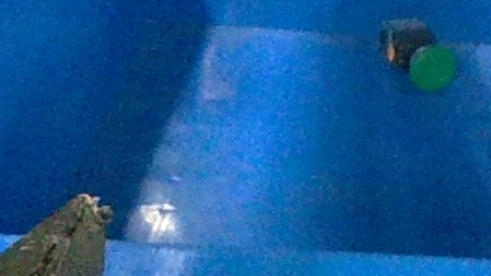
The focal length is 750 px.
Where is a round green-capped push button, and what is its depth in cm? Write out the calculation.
Location: (432, 63)
Edge pixels: (410, 68), (456, 68)
Apparent size = 456 - 410 = 46 px
Physical size: about 3.8 cm
Distance = focal length * physical size / apparent size = 750 * 3.8 / 46 = 62.0 cm
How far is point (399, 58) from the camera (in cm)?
61.5
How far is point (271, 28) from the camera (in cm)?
67.1
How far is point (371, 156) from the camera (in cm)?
53.1
